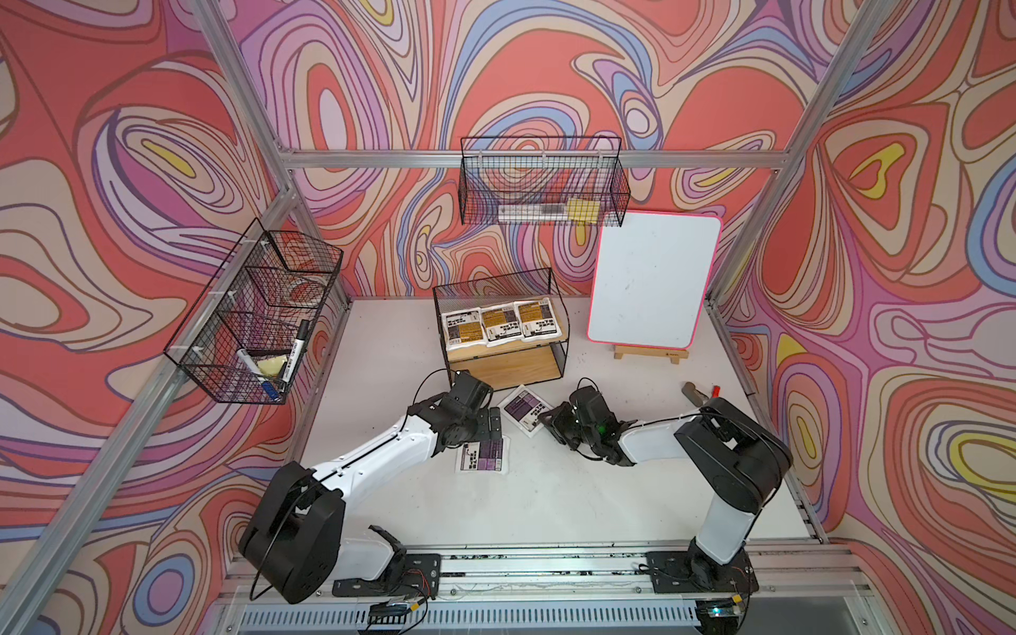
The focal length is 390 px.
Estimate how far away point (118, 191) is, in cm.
55.0
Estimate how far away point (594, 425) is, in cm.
74.8
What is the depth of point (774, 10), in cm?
72.7
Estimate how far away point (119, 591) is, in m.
0.549
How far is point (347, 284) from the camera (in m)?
1.217
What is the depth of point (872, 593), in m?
0.732
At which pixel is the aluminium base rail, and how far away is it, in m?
(442, 590), 0.741 m
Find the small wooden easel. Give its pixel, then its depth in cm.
(674, 355), 103.0 cm
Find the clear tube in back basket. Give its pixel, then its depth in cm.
(514, 212), 83.1 cm
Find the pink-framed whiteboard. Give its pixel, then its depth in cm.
(651, 287), 96.9 cm
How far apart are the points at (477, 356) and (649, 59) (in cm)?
71.7
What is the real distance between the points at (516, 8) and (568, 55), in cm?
13.0
